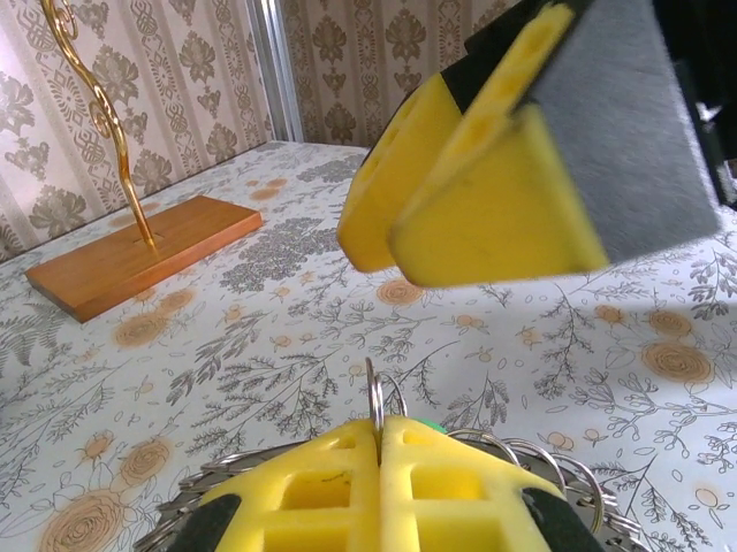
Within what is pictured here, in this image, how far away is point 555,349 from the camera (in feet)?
1.008

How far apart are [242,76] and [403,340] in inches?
24.97

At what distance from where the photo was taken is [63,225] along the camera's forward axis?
57.0 centimetres

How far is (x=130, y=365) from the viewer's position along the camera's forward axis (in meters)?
0.337

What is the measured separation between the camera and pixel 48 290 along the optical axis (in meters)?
0.414

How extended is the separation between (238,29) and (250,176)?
0.272 m

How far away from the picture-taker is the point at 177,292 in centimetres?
41.8

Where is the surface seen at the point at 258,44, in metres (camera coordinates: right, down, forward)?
(-0.198, -0.404, 0.773)

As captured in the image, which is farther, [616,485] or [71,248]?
[71,248]

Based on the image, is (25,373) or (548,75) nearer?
(548,75)

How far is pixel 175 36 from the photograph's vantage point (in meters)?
0.648

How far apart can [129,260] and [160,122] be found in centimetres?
30.6

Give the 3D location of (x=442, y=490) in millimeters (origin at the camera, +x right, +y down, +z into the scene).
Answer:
(12, 35, 74)

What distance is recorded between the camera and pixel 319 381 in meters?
0.305

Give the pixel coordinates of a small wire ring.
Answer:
(377, 397)

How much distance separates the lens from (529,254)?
3.37 inches

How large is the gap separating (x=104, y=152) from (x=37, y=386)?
38.4cm

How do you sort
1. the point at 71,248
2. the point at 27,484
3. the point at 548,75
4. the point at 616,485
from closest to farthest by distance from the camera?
the point at 548,75
the point at 616,485
the point at 27,484
the point at 71,248
